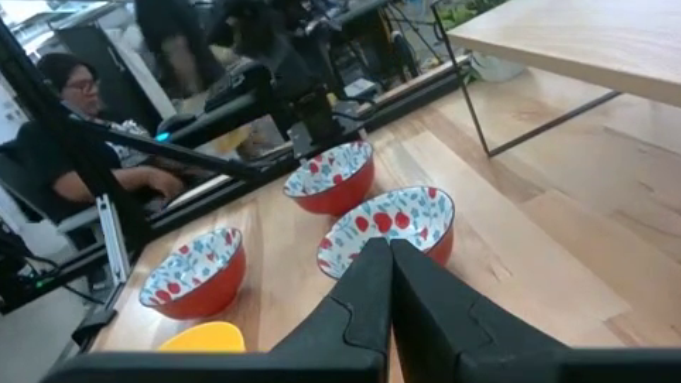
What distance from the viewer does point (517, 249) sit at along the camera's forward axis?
0.369 meters

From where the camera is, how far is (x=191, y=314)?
46.1 centimetres

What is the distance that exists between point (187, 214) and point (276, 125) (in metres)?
0.486

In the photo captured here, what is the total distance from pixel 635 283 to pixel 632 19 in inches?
6.49

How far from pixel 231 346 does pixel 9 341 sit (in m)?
3.523

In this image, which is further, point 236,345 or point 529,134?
point 529,134

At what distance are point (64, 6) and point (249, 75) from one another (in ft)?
12.423

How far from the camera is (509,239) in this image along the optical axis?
15.12 inches

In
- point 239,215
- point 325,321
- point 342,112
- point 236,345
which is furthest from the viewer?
point 342,112

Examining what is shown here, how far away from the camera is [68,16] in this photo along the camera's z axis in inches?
158.42

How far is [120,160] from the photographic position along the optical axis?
0.770 meters

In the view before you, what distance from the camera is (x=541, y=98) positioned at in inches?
22.87

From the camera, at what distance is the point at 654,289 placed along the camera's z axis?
284 millimetres

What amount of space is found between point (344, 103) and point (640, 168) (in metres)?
0.496

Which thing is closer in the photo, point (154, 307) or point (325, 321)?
point (325, 321)

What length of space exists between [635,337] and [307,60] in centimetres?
41.9

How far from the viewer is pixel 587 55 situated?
0.816 feet

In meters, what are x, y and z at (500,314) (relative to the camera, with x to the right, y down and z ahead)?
(0.024, 0.018, 0.069)

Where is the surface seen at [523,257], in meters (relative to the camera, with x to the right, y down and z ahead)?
(0.143, 0.052, 0.359)

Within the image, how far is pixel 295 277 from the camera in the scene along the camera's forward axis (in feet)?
1.587

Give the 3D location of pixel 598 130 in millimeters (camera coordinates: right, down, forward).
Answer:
(263, -62, 461)

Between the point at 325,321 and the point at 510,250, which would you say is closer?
the point at 325,321

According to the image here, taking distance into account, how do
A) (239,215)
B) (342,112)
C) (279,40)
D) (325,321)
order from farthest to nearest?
(342,112)
(239,215)
(279,40)
(325,321)
